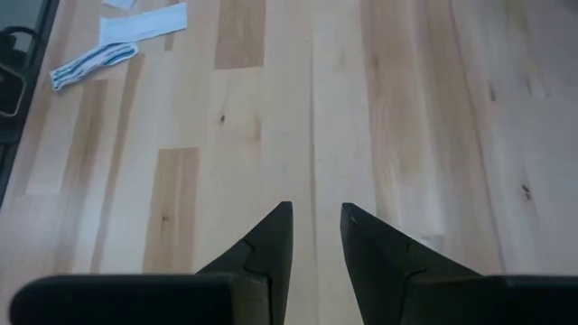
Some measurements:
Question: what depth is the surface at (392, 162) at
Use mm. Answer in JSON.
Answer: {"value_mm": 213}

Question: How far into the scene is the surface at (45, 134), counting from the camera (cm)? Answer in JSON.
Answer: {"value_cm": 26.0}

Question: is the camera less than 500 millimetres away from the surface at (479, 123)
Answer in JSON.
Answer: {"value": true}

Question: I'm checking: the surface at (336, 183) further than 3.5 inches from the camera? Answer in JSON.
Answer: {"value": true}

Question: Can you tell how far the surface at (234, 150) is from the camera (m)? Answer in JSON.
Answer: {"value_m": 0.232}

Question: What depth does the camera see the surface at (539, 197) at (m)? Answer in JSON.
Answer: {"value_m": 0.194}

